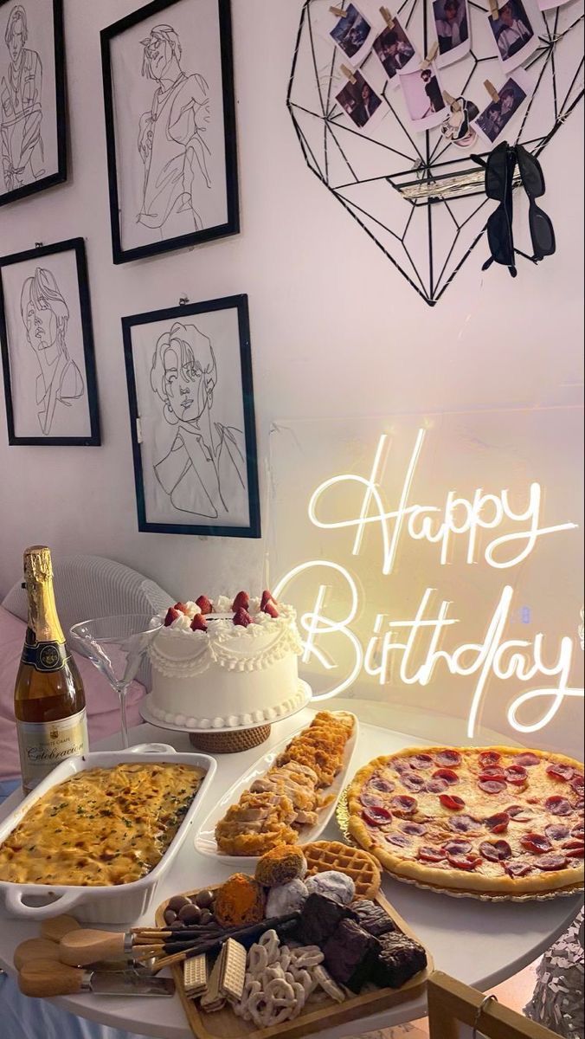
The serving utensil seen at (87,981) has a depth from the camera of 96 centimetres.
The white frosted cake seen at (227,664) has a depth from the camera of 133 centimetres.
The white plate seen at (226,728) has a depth from the camera of 132 centimetres.
The champagne bottle seen at (46,680) has a depth from the camera of 127 centimetres.
Pixel (197,236) has a depth from the camera of 149 centimetres.
